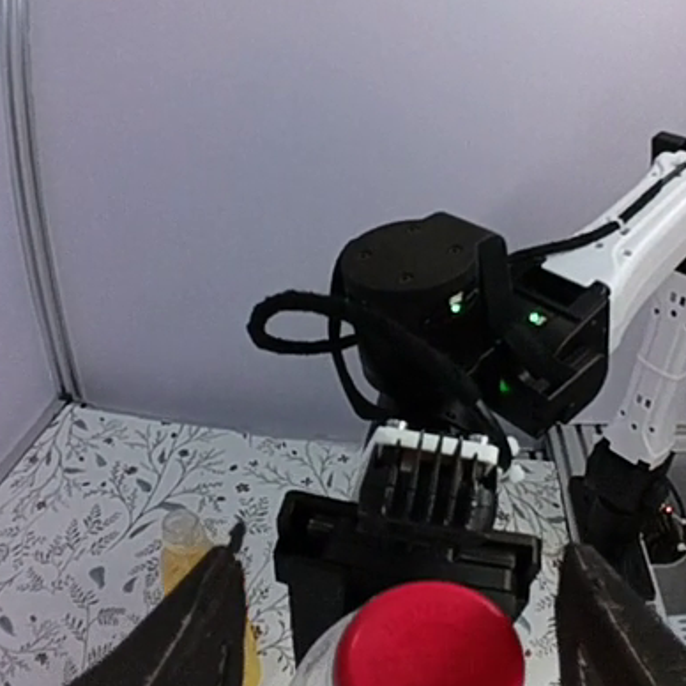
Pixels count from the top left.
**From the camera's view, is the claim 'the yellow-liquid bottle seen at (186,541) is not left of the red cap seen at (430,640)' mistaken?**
yes

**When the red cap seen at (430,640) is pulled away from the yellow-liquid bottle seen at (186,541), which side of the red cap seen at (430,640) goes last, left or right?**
left

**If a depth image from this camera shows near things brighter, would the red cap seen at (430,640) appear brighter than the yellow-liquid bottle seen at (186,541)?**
yes

